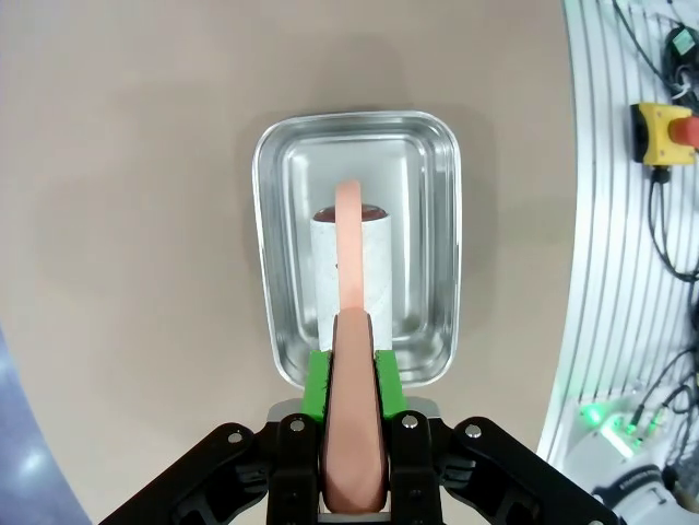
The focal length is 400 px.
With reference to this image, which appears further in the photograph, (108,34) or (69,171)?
(69,171)

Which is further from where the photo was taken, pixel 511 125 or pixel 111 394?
pixel 111 394

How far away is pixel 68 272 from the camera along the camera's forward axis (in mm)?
308

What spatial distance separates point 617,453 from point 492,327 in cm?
38.5

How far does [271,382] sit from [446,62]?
297 mm

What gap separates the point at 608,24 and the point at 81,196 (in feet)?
2.081

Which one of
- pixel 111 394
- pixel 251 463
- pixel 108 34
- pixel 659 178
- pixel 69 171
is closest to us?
pixel 251 463

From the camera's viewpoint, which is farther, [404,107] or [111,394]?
[111,394]

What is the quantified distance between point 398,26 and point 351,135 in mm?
93

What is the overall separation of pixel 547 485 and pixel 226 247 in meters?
0.276

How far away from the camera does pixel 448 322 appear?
26.7cm

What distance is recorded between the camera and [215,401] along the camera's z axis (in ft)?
1.119

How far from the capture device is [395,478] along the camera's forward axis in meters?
0.081

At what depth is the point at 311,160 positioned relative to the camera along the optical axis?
281 mm

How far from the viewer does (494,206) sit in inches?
11.52

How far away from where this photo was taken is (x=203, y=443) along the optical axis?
94mm

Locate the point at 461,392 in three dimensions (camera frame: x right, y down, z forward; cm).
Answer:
(10.2, 11.2, 33.8)

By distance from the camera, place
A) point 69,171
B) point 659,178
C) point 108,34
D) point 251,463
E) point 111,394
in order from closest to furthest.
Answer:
point 251,463, point 108,34, point 69,171, point 111,394, point 659,178

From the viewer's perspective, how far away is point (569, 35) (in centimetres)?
37.7

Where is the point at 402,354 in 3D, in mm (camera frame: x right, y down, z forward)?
(42, 67, 304)

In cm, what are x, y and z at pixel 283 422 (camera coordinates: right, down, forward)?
(-1.8, 4.3, 10.3)

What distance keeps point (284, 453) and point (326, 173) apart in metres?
0.225

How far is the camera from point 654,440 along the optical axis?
44.9cm
